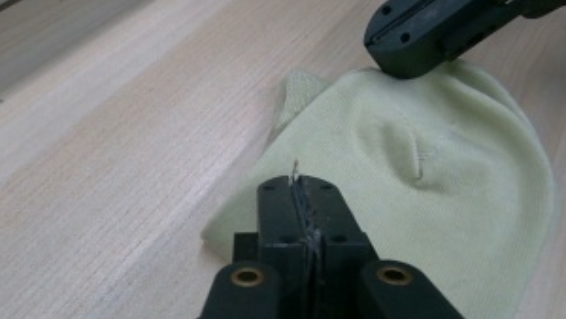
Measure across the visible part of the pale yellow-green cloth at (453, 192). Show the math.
Real span ≈ 8.1 cm
Edge pixels: (273, 138), (551, 222)
Span in the image = √((551 - 273)² + (222 - 138)²) = 290 px
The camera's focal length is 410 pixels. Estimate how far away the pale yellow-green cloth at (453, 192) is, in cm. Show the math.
Distance from the camera = focal length × real span / span in the image = 410 × 8.1 / 290 = 11.5 cm
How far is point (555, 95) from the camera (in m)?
0.17
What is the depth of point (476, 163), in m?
0.12
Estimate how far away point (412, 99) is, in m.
0.13
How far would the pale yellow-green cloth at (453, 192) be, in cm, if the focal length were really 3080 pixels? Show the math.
Distance from the camera = focal length × real span / span in the image = 3080 × 8.1 / 290 = 86.0 cm
